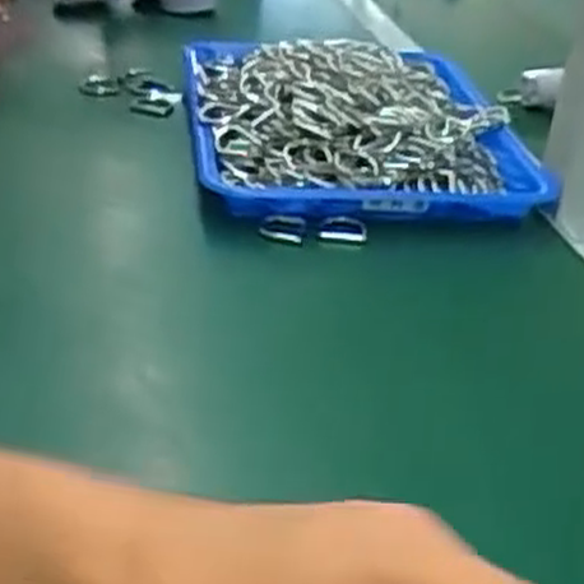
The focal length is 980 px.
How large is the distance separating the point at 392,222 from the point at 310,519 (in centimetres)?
46.5

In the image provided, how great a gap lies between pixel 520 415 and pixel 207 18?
2.165 feet

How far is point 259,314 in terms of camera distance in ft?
2.352

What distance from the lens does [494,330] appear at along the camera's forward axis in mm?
691

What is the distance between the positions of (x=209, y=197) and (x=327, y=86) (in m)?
0.149

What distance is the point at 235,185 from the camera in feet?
2.283

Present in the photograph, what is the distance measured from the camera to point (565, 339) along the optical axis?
26.99 inches

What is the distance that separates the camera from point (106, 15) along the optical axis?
1.209m

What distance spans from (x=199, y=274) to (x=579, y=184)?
10.93 inches

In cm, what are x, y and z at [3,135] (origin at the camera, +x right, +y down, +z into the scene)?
(-23.6, -12.5, 82.3)

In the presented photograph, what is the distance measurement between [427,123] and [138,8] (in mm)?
529

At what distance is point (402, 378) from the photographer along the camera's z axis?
709mm

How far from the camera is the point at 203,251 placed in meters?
0.713

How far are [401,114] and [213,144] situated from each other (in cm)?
14.5

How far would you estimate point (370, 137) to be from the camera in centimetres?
73.1

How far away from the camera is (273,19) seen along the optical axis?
136.6 cm

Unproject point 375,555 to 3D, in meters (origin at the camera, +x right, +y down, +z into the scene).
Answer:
(0.021, 0.066, 0.237)

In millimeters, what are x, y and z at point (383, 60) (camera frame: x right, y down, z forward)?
(77, -191, 847)
